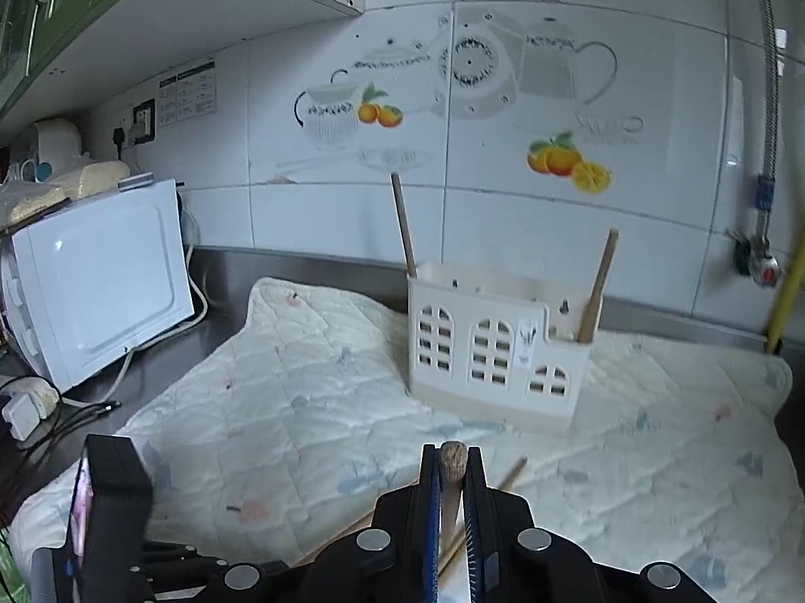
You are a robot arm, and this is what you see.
Estimate the white house-shaped utensil holder's real width, not how big it looks in the image. 19 cm, roughly.
From this vantage point, how far off is the quilted cloth? Its depth is about 45 cm.
Estimate the distance from the camera to the white house-shaped utensil holder. Looks like 41 cm.
What's the distance from my viewpoint to the white microwave? The camera is 44 cm from the white microwave.
